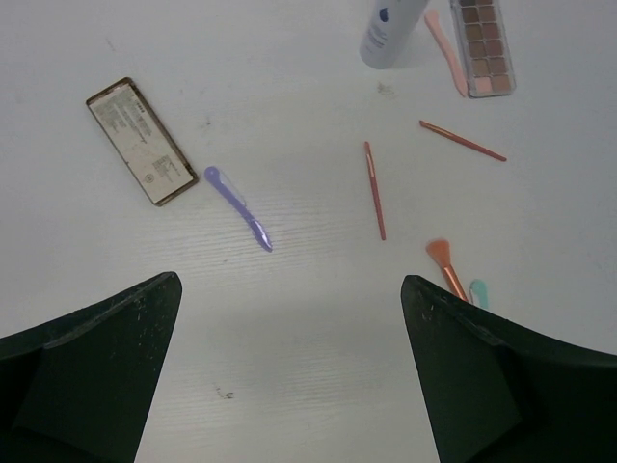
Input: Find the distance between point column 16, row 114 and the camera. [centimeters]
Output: 37.6 centimeters
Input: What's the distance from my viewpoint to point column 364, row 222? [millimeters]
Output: 391 millimeters
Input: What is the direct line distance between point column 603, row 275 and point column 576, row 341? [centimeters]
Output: 8.0 centimeters
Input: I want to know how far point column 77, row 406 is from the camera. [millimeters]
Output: 83 millimeters
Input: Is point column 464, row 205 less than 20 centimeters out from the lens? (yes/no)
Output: no
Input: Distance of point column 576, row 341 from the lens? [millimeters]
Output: 395 millimeters
